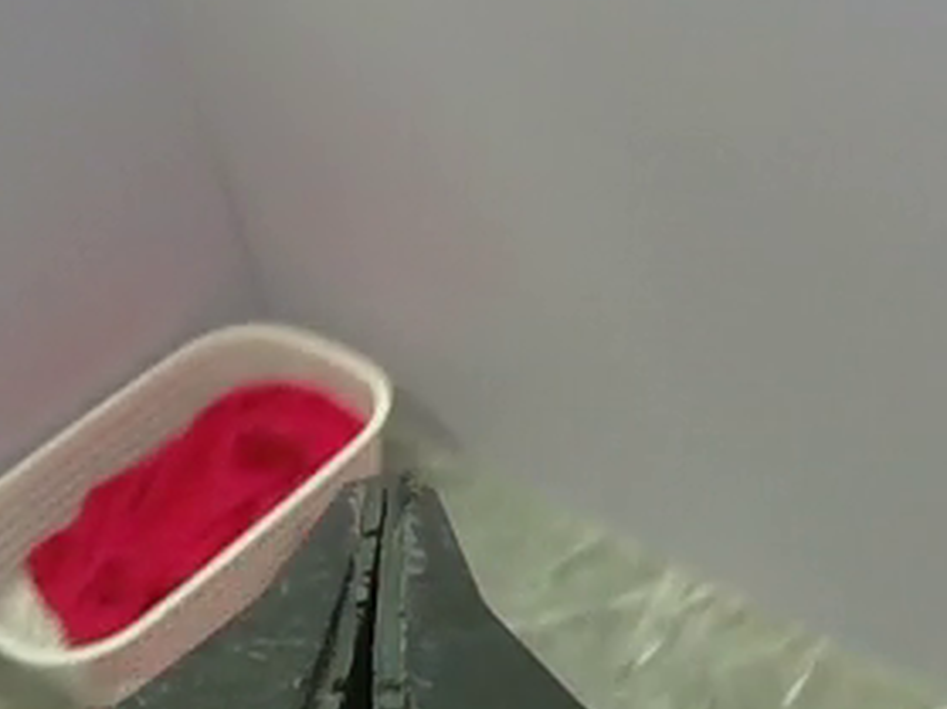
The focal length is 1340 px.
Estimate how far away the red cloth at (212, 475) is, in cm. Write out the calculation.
True size ≈ 27.0 cm
Edges: (50, 605), (318, 391)
Size in the image = sqrt((318 - 50)^2 + (605 - 391)^2) = 343 px
Depth = focal length * true size / size in the image = 1340 * 27.0 / 343 = 105.5 cm
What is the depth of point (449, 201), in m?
0.936
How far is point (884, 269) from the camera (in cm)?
69.1
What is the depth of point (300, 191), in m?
1.076
